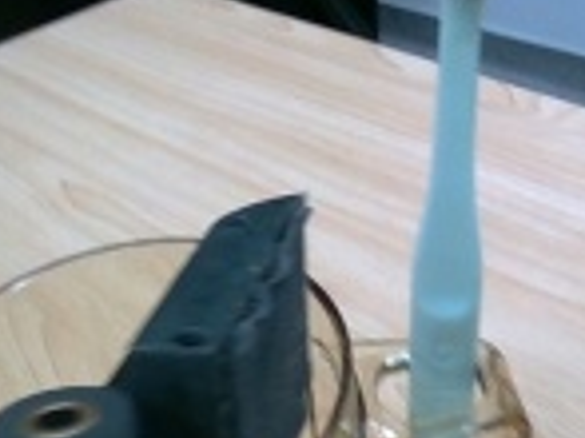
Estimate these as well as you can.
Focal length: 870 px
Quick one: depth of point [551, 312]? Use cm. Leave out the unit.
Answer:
28.8
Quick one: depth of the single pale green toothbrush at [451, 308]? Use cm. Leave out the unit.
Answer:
14.4
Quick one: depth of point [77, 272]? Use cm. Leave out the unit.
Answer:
17.9
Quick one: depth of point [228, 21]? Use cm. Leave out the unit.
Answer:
52.6
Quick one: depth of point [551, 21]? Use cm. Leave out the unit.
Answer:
155.2
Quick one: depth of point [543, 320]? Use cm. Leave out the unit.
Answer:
28.6
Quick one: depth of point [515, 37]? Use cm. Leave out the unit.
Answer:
162.5
